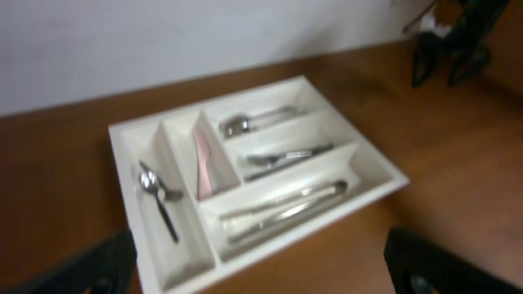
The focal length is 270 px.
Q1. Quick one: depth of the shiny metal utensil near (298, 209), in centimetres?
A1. 45.2 cm

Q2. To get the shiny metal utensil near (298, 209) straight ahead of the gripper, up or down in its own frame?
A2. down

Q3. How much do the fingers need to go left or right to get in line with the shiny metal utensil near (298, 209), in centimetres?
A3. right 6.2 cm

